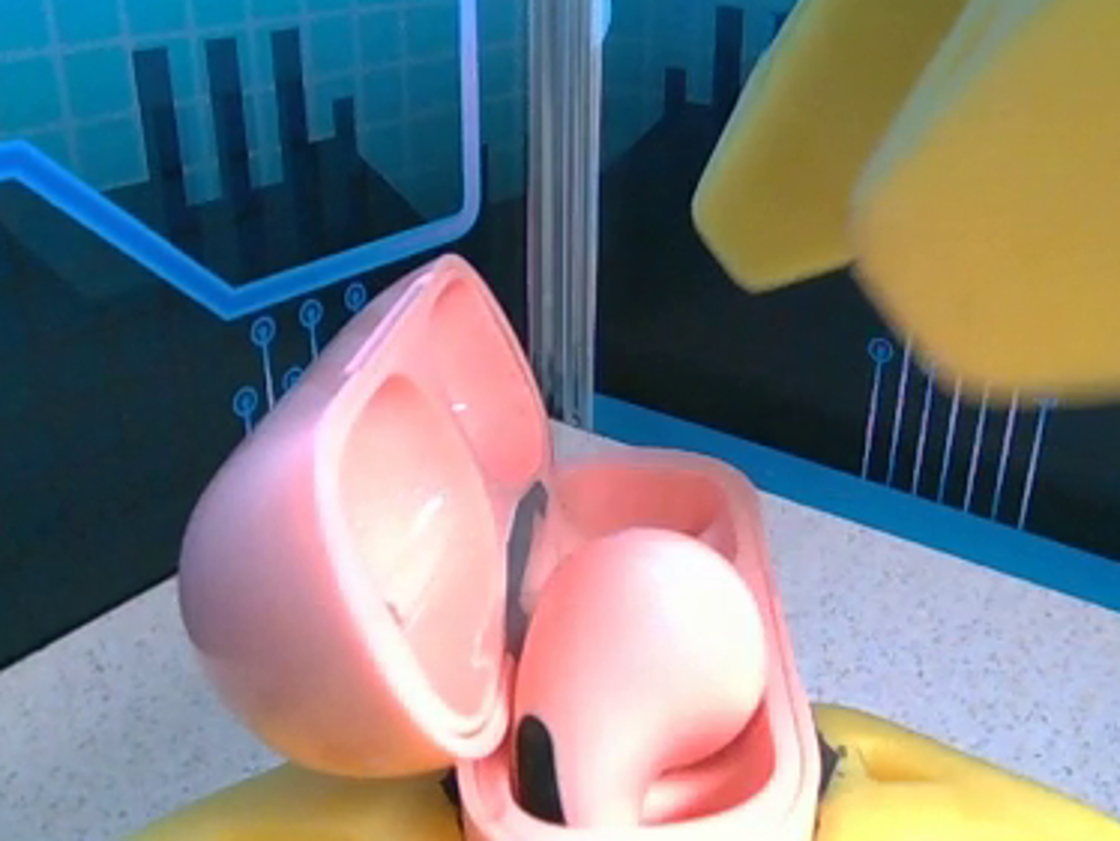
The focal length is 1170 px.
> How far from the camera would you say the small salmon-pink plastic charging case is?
58mm
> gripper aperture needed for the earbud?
15mm
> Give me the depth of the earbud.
69mm
